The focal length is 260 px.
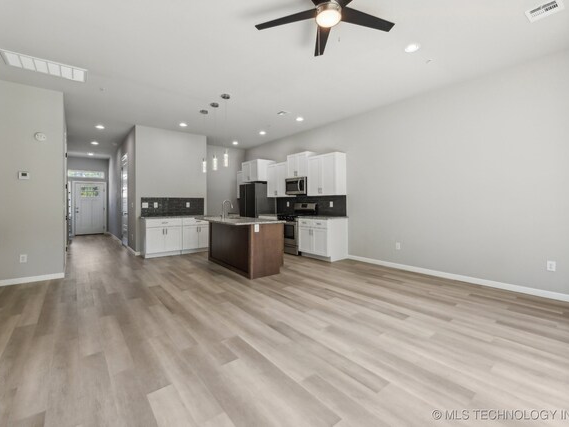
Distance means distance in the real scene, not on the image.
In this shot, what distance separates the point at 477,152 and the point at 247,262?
3809mm

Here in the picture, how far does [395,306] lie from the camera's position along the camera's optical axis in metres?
2.95

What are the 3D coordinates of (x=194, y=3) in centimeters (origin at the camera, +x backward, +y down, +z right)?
(-239, -192, -82)

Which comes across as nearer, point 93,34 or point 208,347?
point 208,347

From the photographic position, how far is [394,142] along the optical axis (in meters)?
4.67

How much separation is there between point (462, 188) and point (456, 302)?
1760mm

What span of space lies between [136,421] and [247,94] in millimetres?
4251

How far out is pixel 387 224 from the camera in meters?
4.80

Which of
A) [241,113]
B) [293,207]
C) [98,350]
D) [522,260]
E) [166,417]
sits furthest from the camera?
[293,207]

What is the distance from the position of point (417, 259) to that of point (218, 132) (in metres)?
5.37

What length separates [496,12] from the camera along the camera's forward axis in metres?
2.42

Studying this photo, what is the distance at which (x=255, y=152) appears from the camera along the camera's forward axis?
840 cm

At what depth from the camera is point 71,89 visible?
13.5 feet

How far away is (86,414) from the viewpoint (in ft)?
4.88

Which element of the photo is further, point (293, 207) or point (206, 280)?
point (293, 207)

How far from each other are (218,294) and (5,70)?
4138 mm

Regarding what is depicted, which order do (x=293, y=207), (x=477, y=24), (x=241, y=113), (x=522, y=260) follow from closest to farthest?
1. (x=477, y=24)
2. (x=522, y=260)
3. (x=241, y=113)
4. (x=293, y=207)

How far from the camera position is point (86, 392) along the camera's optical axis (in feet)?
5.47

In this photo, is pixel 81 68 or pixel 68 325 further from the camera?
pixel 81 68

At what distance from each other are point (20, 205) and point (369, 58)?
17.8ft

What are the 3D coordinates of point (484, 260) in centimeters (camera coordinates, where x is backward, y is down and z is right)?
(-361, 67, 288)

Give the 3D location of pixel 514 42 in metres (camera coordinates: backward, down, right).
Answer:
(-2.85, -1.95, 2.62)

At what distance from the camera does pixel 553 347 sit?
205 cm
